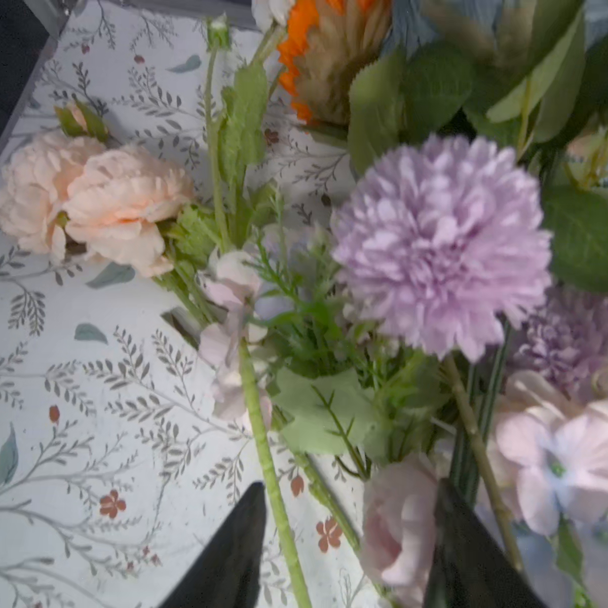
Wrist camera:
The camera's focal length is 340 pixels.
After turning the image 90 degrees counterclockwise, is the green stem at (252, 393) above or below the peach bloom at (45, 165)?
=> Above
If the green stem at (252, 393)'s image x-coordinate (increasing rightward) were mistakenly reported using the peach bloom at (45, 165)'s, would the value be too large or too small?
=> Too small
